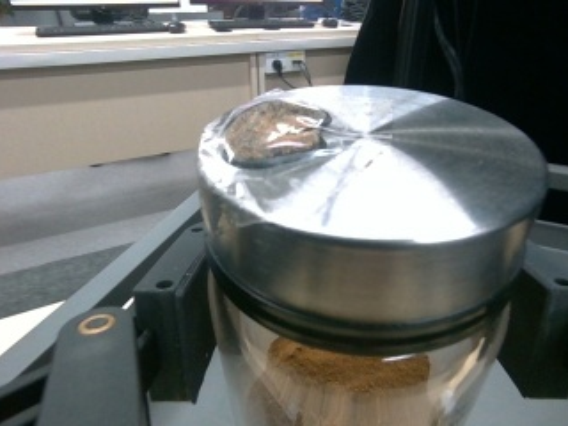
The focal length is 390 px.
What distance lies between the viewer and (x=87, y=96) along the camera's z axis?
58.74 inches

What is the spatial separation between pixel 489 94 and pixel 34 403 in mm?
1220

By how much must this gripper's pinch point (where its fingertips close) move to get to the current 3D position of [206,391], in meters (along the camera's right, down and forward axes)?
(-0.052, 0.070, 0.058)

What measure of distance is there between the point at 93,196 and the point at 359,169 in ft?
6.812

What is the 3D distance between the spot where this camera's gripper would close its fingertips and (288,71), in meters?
1.888

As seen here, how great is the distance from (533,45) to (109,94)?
142.9 centimetres

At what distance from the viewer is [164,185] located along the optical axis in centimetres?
201.5

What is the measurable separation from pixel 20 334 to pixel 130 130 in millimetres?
1358

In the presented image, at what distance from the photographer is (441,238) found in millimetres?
51

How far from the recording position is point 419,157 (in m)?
0.067

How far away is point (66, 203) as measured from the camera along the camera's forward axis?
6.082ft

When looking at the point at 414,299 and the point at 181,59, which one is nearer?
the point at 414,299

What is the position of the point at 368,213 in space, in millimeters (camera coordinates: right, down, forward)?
(12, 0, 55)

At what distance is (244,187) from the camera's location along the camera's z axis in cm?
6.2

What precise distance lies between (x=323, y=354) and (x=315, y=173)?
0.029 m

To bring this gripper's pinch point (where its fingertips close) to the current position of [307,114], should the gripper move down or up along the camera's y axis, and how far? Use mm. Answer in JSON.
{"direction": "up", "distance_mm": 28}

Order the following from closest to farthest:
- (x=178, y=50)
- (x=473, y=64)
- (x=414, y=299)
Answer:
1. (x=414, y=299)
2. (x=473, y=64)
3. (x=178, y=50)

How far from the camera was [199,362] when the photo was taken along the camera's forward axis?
8.2cm

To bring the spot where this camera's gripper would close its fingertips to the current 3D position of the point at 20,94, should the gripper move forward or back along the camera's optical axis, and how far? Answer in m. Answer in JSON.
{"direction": "forward", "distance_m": 1.272}

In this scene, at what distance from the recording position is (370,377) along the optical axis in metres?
0.062

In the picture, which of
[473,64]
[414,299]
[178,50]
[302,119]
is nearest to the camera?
[414,299]

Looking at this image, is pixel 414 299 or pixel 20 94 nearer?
pixel 414 299

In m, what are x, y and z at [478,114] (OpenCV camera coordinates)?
(0.042, -0.021, 0.080)

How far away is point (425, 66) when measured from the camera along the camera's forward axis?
1.199 metres

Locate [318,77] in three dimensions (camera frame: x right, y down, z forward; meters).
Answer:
(0.180, -0.695, 1.964)
